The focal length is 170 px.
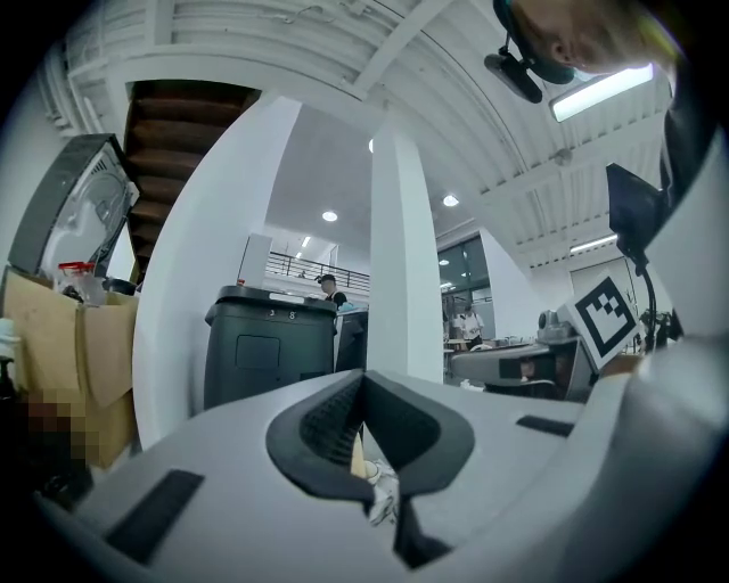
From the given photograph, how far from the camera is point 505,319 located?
4.092 m

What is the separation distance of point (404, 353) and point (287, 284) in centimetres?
543.9

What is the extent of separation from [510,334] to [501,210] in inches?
146.27

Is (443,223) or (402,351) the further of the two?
(443,223)

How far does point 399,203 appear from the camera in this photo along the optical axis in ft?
2.236

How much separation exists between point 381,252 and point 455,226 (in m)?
6.254

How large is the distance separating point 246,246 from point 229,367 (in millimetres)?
1597

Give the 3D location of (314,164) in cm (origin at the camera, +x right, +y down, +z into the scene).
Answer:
(-121.6, -311.8, 364.8)

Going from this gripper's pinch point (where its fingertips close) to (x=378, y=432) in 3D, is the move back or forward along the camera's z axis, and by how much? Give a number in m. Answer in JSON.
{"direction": "back", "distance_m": 0.025}

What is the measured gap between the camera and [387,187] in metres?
0.781

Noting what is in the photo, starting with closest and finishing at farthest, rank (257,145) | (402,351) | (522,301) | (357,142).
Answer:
(402,351), (257,145), (357,142), (522,301)

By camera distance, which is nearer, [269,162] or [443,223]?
[269,162]

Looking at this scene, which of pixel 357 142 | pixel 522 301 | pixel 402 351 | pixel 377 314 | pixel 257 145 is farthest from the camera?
pixel 522 301

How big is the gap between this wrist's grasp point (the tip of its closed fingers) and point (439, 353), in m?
0.594

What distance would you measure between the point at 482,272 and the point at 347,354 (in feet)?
18.920

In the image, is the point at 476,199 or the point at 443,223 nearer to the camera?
the point at 476,199

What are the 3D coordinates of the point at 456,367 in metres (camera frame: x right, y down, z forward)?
(0.091, 0.077, 0.148)

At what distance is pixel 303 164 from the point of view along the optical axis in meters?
3.613

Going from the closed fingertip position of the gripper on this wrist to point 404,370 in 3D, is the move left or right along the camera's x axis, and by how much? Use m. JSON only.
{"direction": "right", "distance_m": 0.123}

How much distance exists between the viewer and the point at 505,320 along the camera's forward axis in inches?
160.87

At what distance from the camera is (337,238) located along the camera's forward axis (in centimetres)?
646.0

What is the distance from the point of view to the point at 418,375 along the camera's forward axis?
52.3cm

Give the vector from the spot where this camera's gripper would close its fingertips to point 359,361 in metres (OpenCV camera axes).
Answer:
(-0.034, 0.377, 0.862)

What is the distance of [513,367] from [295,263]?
657.7 centimetres

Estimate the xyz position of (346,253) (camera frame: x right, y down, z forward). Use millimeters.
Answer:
(-689, -1466, 6884)

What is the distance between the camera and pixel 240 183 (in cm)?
87.3

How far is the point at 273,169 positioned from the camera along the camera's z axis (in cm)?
189.5
